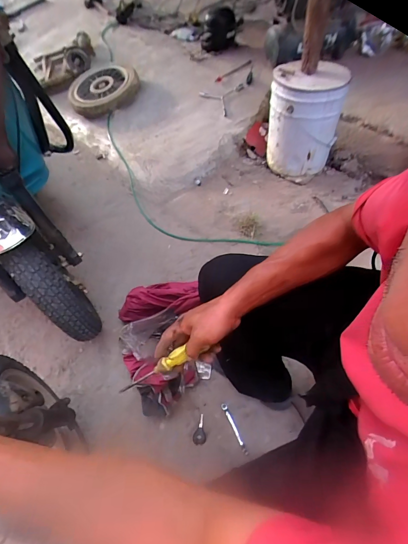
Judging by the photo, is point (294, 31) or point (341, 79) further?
point (294, 31)

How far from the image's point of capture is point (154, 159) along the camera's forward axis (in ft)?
4.93

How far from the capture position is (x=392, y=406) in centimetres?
30.4

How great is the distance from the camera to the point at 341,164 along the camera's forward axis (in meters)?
1.43

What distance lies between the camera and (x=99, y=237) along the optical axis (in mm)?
1259

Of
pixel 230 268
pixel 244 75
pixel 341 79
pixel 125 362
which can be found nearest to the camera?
pixel 230 268

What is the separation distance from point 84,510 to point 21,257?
563mm

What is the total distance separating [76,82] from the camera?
6.028 ft

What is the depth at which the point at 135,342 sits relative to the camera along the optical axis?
32.64 inches

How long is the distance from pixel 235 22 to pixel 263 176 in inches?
37.52

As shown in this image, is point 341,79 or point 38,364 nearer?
point 38,364

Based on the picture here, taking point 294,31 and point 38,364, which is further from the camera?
point 294,31

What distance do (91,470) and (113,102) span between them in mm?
2022

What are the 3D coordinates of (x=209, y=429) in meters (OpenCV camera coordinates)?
(0.015, 0.442, 0.846)

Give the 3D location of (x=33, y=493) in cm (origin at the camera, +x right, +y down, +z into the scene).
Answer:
(-15.9, 20.7, 28.4)

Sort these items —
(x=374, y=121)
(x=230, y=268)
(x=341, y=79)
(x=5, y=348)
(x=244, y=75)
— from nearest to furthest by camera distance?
(x=230, y=268) < (x=5, y=348) < (x=341, y=79) < (x=374, y=121) < (x=244, y=75)

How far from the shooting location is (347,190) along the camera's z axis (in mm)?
1375

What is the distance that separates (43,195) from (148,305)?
0.76 meters

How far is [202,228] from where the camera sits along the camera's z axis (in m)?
1.31

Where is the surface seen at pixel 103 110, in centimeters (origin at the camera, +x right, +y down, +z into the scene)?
(-60.5, -97.5, 188.1)

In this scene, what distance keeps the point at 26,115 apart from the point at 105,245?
0.49 metres

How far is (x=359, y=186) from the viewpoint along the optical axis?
1.39 m

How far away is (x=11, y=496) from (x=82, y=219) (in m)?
1.14
